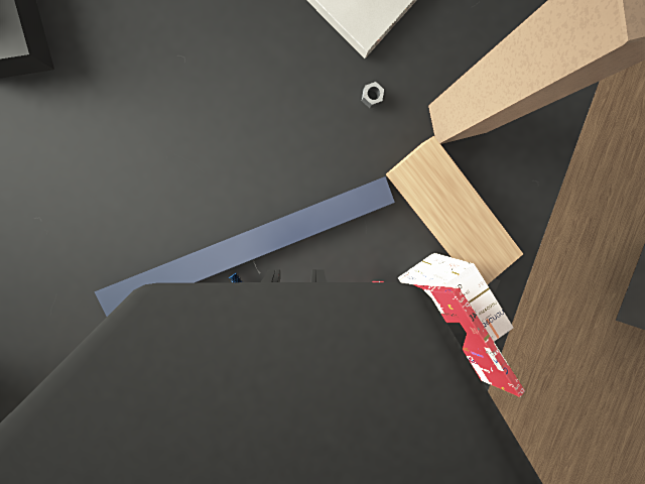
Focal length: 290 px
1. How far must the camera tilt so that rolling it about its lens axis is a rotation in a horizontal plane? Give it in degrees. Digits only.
6
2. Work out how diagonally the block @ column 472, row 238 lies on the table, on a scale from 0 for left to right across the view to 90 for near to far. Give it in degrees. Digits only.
50
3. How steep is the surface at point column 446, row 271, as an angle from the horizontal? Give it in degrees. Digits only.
90
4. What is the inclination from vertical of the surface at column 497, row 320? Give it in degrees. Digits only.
90
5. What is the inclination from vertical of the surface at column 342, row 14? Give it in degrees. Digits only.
90
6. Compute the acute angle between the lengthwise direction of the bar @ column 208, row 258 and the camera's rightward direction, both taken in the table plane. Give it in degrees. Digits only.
22
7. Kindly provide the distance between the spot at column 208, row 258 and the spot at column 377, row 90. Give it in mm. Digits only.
199
